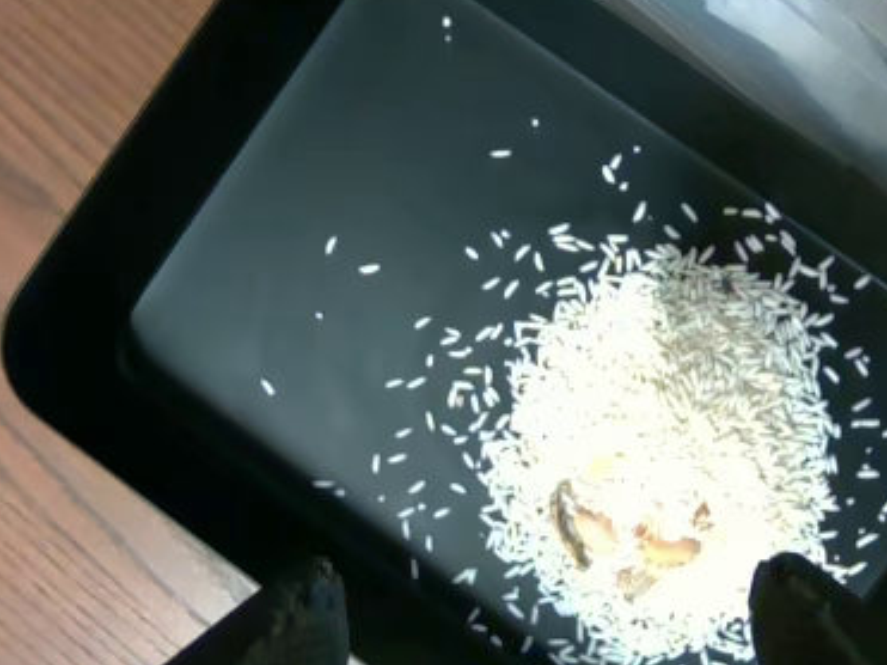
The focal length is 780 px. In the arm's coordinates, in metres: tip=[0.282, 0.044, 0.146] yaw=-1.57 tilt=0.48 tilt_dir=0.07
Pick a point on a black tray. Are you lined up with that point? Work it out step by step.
Black tray: at (230, 328)
Where the gripper would land: (553, 441)
Error right in the picture ≈ -0.108 m
Error up in the picture ≈ 0.034 m
Picture right, in the arm's axes = (cos(yaw), sin(yaw)) = (cos(-1.57), sin(-1.57)) = (0.001, -1.000)
Picture up, in the arm's axes = (-sin(yaw), cos(yaw)) = (1.000, 0.001)
Move = error right × picture right + error up × picture up = -0.108 × (0.001, -1.000) + 0.034 × (1.000, 0.001) = (0.034, 0.108) m
Target = tip + move = (0.282, 0.044) + (0.034, 0.108) = (0.316, 0.152) m
Length of the move = √(0.034² + 0.108²) = 0.113 m
Lined up (within 0.02 m)? 0.113 ≥ 0.02, so no
